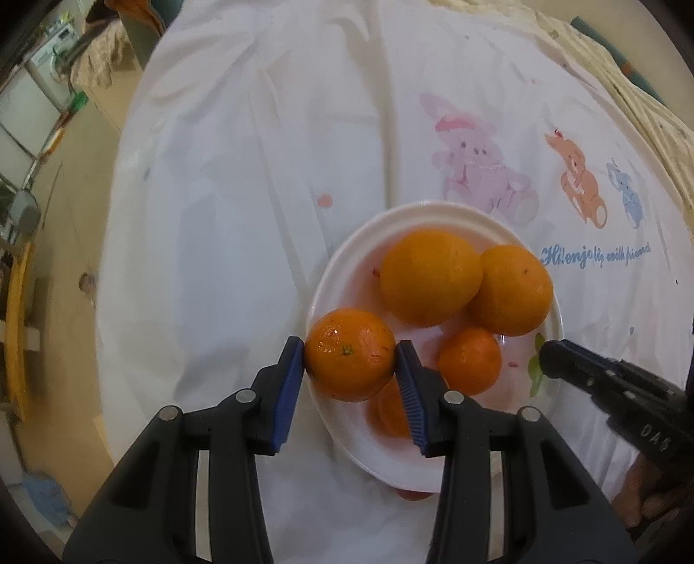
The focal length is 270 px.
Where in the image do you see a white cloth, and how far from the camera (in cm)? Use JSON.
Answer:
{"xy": [238, 195], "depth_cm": 16.8}

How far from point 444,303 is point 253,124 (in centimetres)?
19.7

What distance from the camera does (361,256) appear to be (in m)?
0.163

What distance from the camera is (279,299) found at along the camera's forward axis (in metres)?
0.159

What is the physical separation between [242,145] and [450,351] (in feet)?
0.680

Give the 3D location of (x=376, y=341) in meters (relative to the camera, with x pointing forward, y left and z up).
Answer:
(0.111, -0.012, -0.026)

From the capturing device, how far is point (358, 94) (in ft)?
0.690

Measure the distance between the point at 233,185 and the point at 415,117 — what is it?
17.5 centimetres

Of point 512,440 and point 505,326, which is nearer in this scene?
point 512,440

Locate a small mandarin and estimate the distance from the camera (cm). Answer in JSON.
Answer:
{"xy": [470, 362], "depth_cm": 14.1}

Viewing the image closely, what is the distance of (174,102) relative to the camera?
0.570 feet

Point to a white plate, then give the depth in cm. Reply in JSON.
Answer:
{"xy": [433, 209], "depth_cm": 17.5}

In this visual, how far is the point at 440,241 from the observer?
0.137 m

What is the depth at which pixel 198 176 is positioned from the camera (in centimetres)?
16.0

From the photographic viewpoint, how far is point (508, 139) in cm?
22.5

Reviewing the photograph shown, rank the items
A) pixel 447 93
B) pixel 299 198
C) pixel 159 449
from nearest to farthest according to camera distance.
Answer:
pixel 159 449 < pixel 299 198 < pixel 447 93

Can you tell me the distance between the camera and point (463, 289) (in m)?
0.139

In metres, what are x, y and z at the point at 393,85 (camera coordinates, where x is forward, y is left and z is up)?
(0.220, -0.046, 0.198)

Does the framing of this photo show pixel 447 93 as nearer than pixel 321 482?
No
